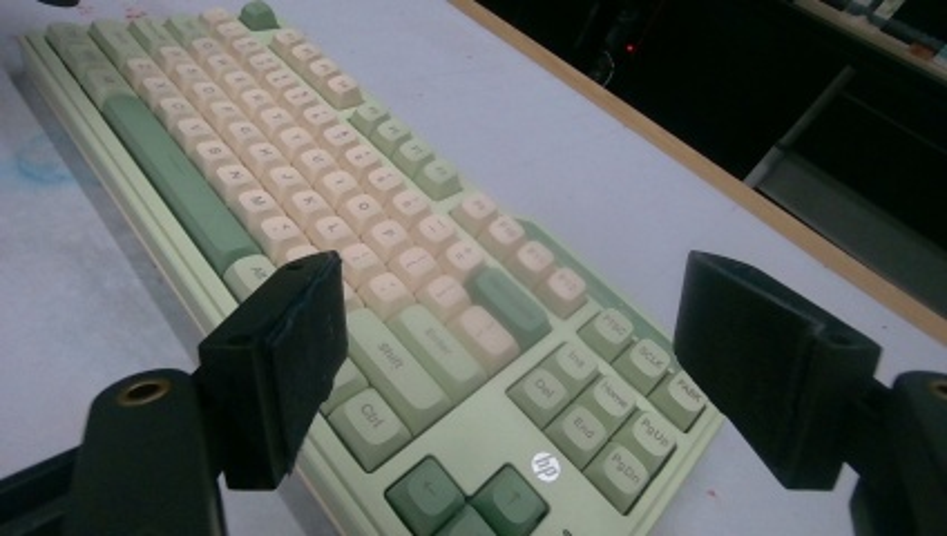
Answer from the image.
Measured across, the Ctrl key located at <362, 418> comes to 2 centimetres.
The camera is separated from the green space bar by 19 centimetres.
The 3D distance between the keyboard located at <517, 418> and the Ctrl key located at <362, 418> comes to 6 centimetres.
